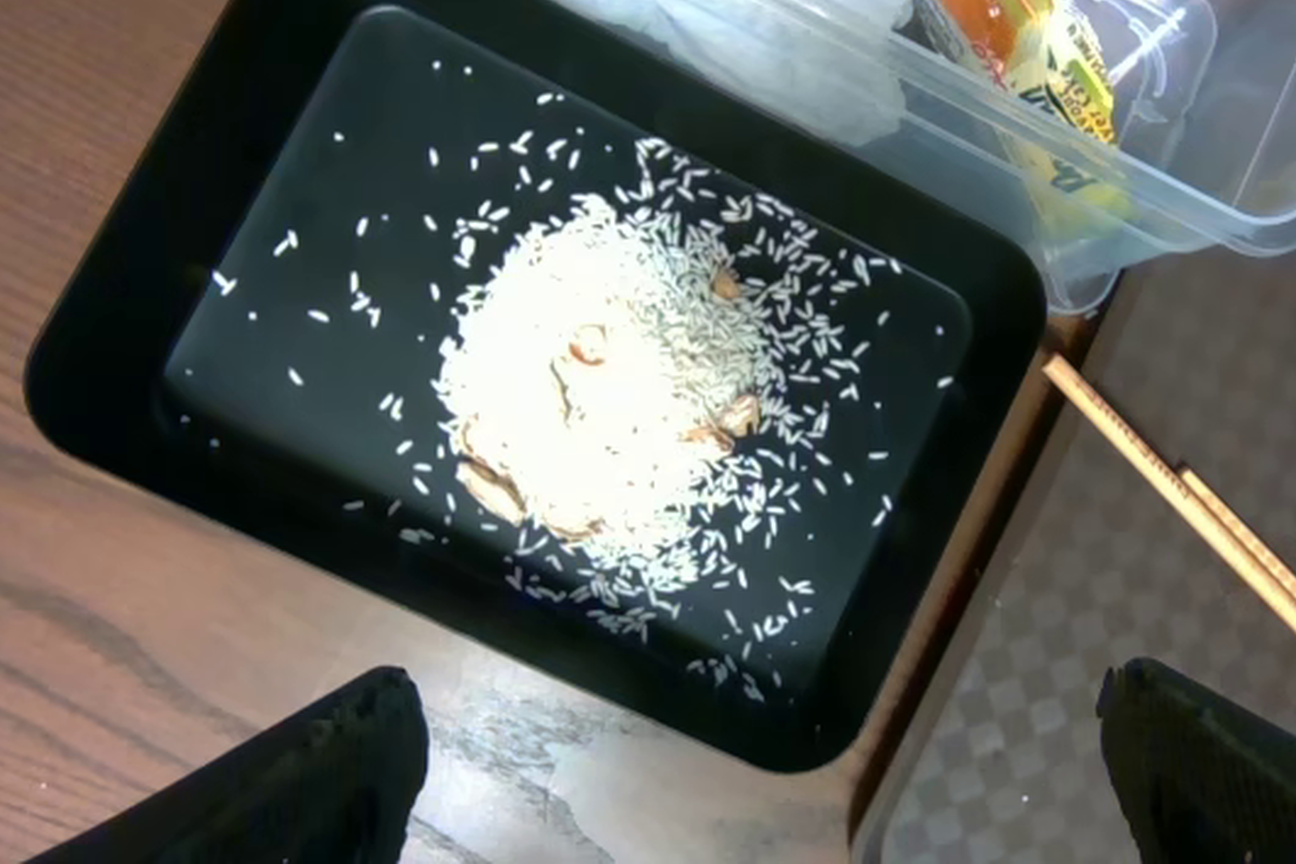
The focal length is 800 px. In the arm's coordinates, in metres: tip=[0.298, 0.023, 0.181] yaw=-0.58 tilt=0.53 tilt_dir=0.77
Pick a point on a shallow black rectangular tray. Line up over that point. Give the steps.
Shallow black rectangular tray: at (103, 399)
Spot straight below the gripper: (686, 550)
Gap right in the picture ≈ -0.187 m
Gap up in the picture ≈ 0.048 m
Picture right, in the arm's axes = (cos(yaw), sin(yaw)) = (cos(-0.58), sin(-0.58)) = (0.836, -0.548)
Picture up, in the arm's axes = (-sin(yaw), cos(yaw)) = (0.548, 0.836)
Move = gap right × picture right + gap up × picture up = -0.187 × (0.836, -0.548) + 0.048 × (0.548, 0.836) = (-0.130, 0.143) m
Goal = tip + move = (0.298, 0.023) + (-0.130, 0.143) = (0.168, 0.166) m
Length of the move = √((-0.130)² + 0.143²) = 0.193 m
Already lined up (within 0.02 m)? 0.193 ≥ 0.02, so no
